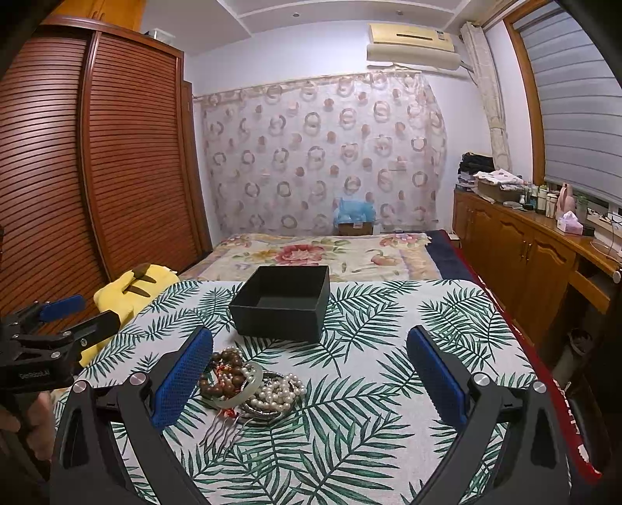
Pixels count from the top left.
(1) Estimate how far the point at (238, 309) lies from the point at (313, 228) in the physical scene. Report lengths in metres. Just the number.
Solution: 2.010
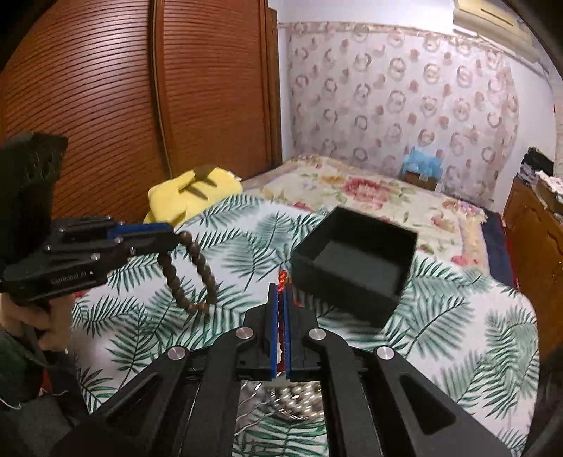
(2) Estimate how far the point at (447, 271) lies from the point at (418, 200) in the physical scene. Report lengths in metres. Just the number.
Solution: 0.955
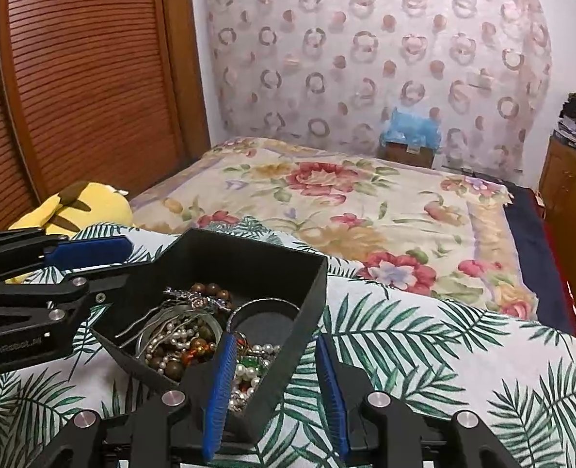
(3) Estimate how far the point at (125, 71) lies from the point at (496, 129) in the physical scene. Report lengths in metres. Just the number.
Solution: 1.994
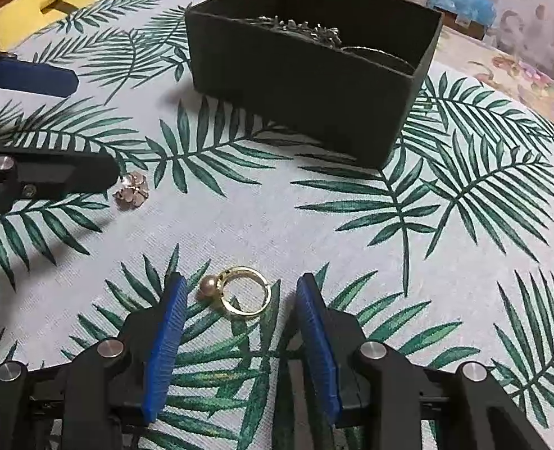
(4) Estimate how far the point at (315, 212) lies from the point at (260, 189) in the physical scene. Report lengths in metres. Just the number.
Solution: 0.028
